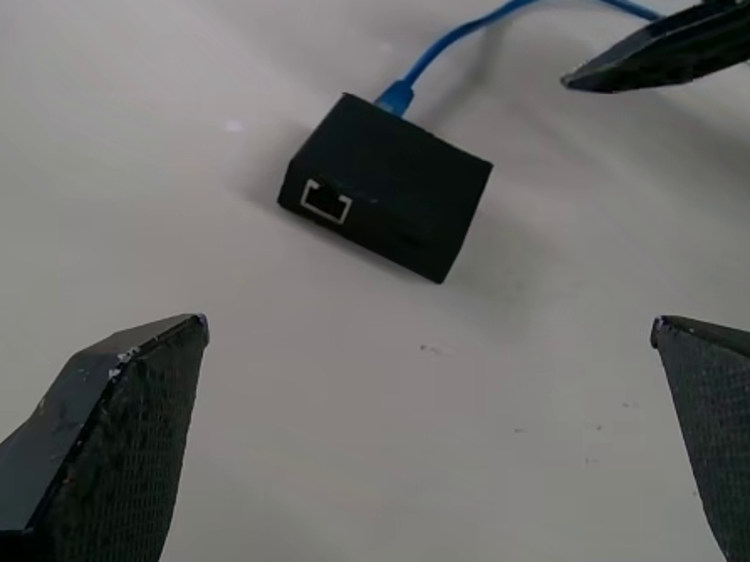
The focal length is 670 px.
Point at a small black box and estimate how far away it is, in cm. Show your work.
Pixel: (376, 180)
Edges: (305, 144), (469, 225)
Apparent size = sqrt((469 - 305)^2 + (225 - 144)^2) = 183 px
Physical size ≈ 5.3 cm
Depth = focal length * physical size / apparent size = 670 * 5.3 / 183 = 19.4 cm
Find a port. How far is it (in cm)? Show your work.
Pixel: (321, 198)
Edges: (304, 191), (347, 213)
Apparent size = sqrt((347 - 304)^2 + (213 - 191)^2) = 48 px
Physical size ≈ 1.4 cm
Depth = focal length * physical size / apparent size = 670 * 1.4 / 48 = 19.5 cm
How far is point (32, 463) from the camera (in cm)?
6.1
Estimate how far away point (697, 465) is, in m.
0.090
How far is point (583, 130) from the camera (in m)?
0.263
